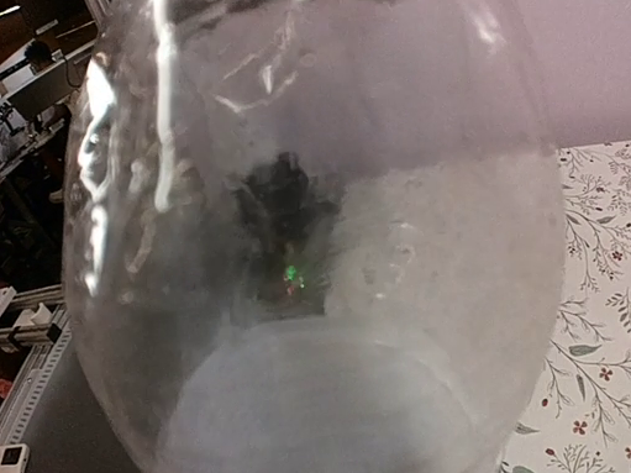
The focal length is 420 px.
(1) Compared with the surface at (27,138), is the surface at (536,466) closer to the camera? Answer in JSON.
Solution: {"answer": true}
(2) quick q: the surface at (580,337) under 200 millimetres from the cam? Answer in JSON.
Solution: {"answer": false}
(3) Now determine: the surface at (618,183) or the surface at (543,73), which is farther from the camera? Answer in JSON.
Solution: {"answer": "surface at (543,73)"}
(4) Give me the range from the camera to the surface at (625,35). [millimeters] Answer in JSON.
Solution: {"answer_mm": 508}
(5) What is the Euclidean distance between the surface at (543,73) and the surface at (12,121) (millimeters)? Answer in JSON.
Solution: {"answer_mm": 3989}
(6) Depth of the surface at (12,121) from the viewer (millimeters)? Answer in JSON.
Solution: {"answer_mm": 3010}
